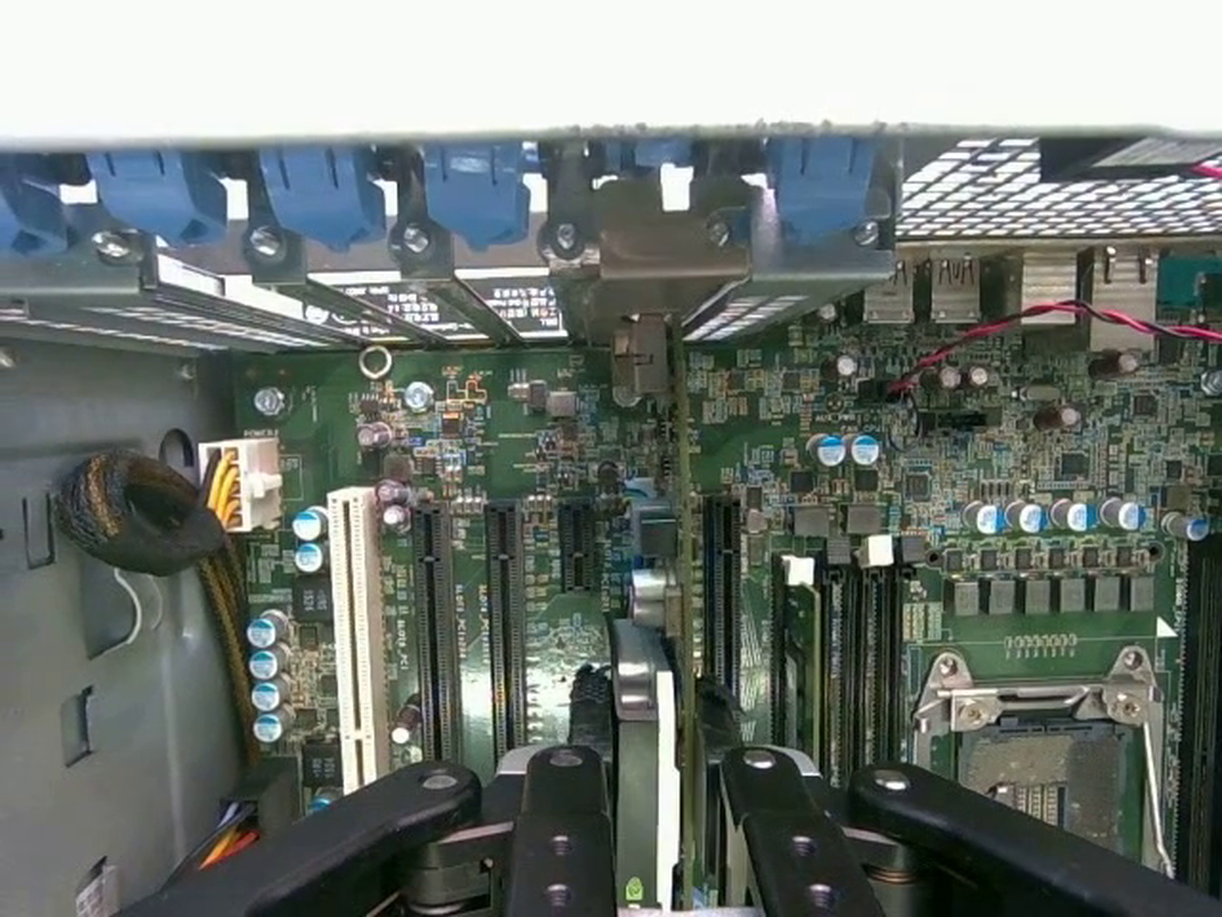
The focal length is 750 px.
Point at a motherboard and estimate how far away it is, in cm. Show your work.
Location: (940, 564)
Opposite edges: (283, 523), (1198, 597)
Apparent size = sqrt((1198 - 283)^2 + (597 - 523)^2) = 918 px
Physical size: about 26.8 cm
Distance = focal length * physical size / apparent size = 750 * 26.8 / 918 = 21.9 cm
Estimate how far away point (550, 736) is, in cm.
21.8
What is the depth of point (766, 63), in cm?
6.1
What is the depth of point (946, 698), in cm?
22.0
